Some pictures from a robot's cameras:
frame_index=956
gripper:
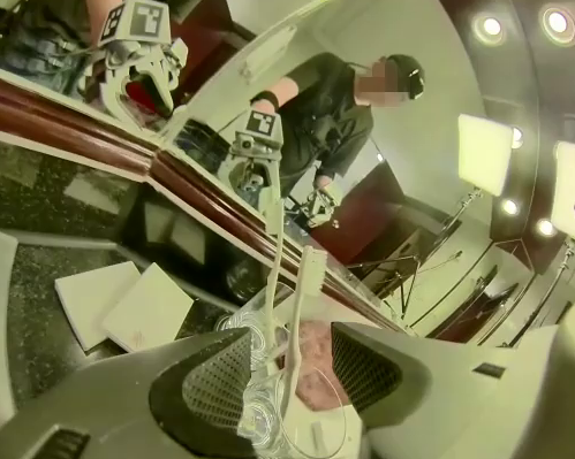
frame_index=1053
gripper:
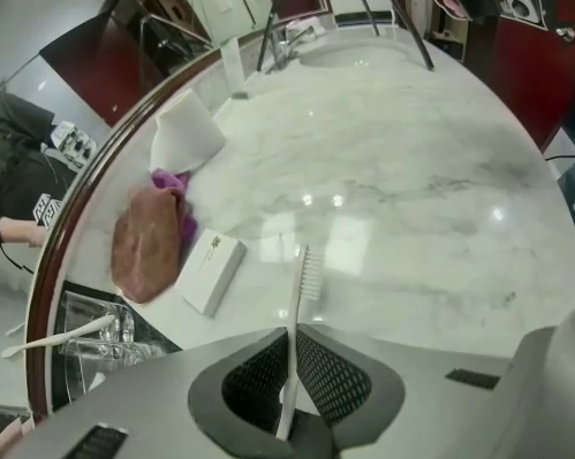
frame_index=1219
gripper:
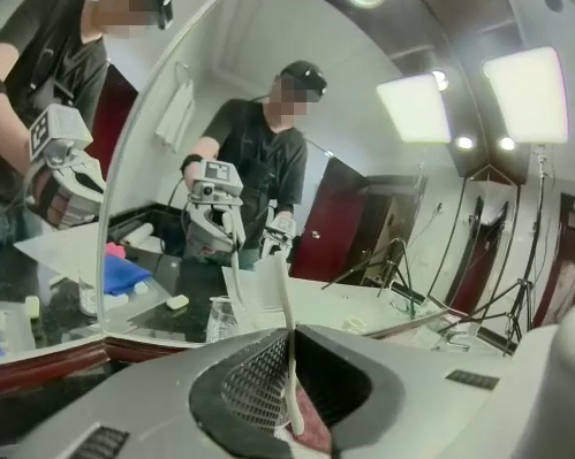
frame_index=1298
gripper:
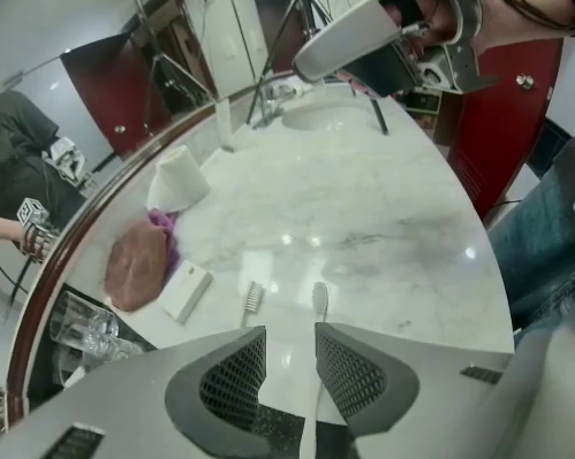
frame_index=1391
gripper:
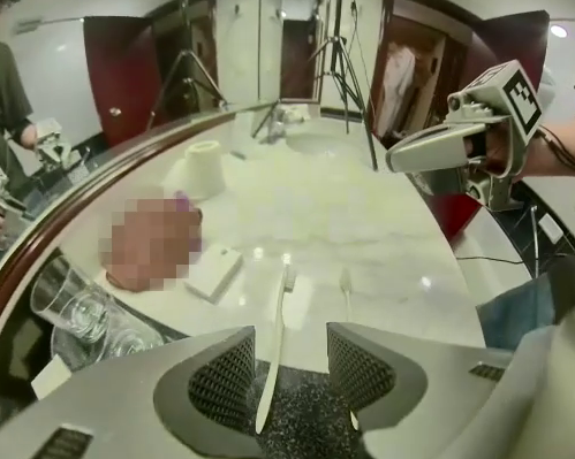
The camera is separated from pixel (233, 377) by 0.073 meters.
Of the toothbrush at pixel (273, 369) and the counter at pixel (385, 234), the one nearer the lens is the toothbrush.
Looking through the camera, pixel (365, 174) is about 0.481 meters away.
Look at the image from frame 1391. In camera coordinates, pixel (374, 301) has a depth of 0.200 meters.
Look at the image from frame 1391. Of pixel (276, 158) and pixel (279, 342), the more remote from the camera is pixel (276, 158).
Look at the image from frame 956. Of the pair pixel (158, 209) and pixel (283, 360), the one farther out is pixel (283, 360).
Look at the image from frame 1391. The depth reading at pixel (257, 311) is 0.191 meters.
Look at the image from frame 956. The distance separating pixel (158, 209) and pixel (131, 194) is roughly 0.032 meters.
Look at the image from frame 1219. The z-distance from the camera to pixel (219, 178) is 0.314 meters.
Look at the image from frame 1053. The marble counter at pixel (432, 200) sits 0.116 meters from the camera.
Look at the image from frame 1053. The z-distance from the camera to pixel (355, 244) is 0.125 meters.
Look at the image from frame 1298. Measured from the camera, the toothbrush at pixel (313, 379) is 0.123 meters away.
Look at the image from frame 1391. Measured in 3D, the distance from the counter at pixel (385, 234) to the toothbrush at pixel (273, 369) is 0.278 meters.
